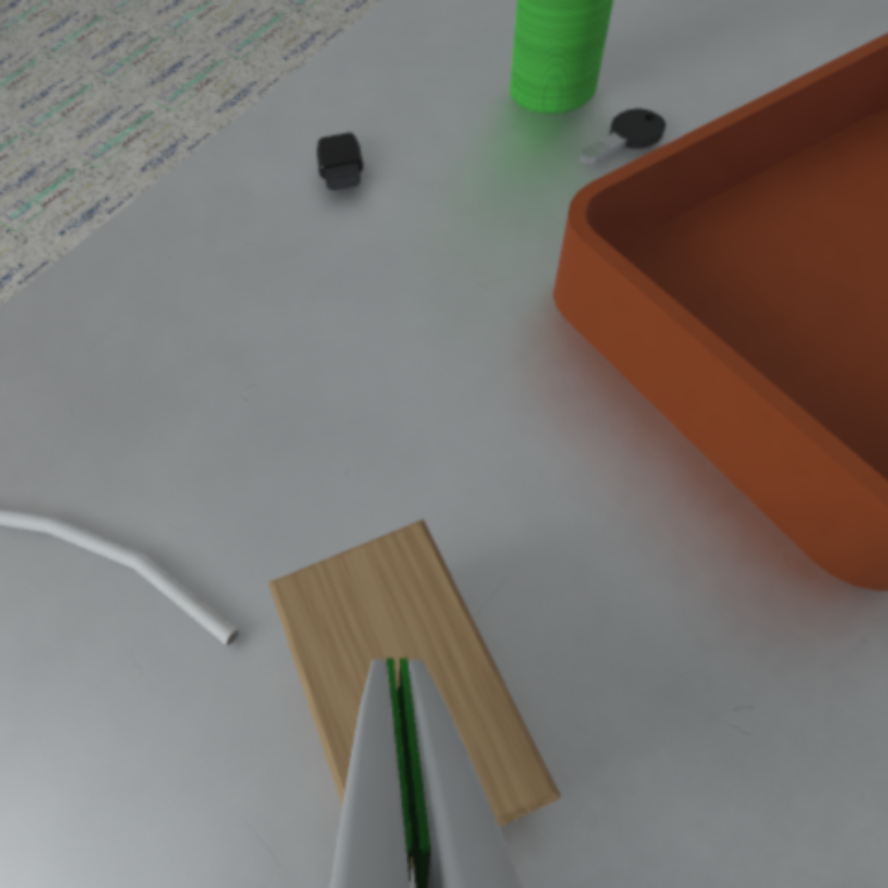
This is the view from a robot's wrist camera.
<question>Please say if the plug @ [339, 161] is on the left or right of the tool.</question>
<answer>left</answer>
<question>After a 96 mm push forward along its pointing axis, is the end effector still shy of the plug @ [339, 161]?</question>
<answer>yes</answer>
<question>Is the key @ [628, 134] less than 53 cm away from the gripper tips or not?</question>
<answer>yes</answer>
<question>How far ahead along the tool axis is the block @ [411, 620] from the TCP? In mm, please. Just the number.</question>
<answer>25</answer>
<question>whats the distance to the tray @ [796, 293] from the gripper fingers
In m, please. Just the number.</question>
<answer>0.190</answer>
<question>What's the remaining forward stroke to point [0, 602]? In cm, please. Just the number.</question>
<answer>7.3</answer>
